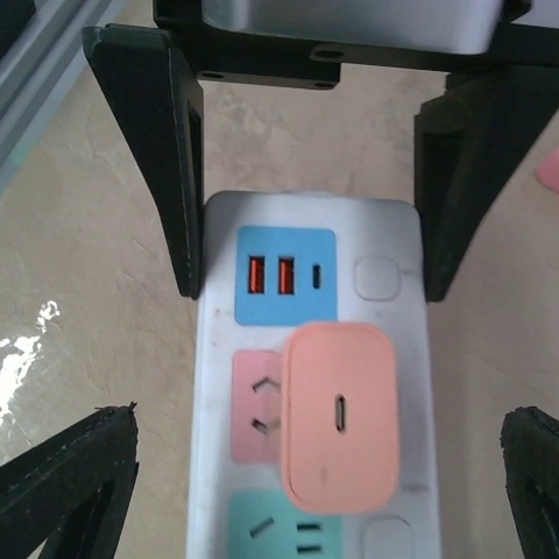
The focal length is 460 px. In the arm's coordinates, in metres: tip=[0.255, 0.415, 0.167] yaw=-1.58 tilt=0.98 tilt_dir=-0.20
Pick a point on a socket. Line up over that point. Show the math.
Socket: at (267, 529)
Spot straight below the gripper: (311, 439)
Offset right in the image ≈ 0.000 m
Offset up in the image ≈ -0.018 m
Image right, in the arm's axes = (cos(yaw), sin(yaw)) = (cos(-1.58), sin(-1.58)) = (-0.009, -1.000)
Image up, in the arm's axes = (-sin(yaw), cos(yaw)) = (1.000, -0.009)
Move = offset right * image right + offset up * image up = 0.000 * (-0.009, -1.000) + (-0.018) * (1.000, -0.009) = (-0.018, 0.000) m
Target = tip + move = (0.255, 0.415) + (-0.018, 0.000) = (0.237, 0.415) m
Distance to move = sqrt((-0.018)^2 + 0.000^2) = 0.018 m
Lined up before the move (within 0.02 m)? 0.018 < 0.02, so yes
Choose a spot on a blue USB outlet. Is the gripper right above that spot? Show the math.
Blue USB outlet: at (285, 264)
Spot straight below the gripper: (311, 439)
Offset right in the image ≈ -0.002 m
Offset up in the image ≈ 0.060 m
Image right, in the arm's axes = (cos(yaw), sin(yaw)) = (cos(-1.58), sin(-1.58)) = (-0.009, -1.000)
Image up, in the arm's axes = (-sin(yaw), cos(yaw)) = (1.000, -0.009)
Move = offset right * image right + offset up * image up = -0.002 * (-0.009, -1.000) + 0.060 * (1.000, -0.009) = (0.060, 0.001) m
Target = tip + move = (0.255, 0.415) + (0.060, 0.001) = (0.315, 0.416) m
Distance to move = sqrt(0.060^2 + 0.001^2) = 0.060 m
Lined up (within 0.02 m)? 0.060 >= 0.02, so no
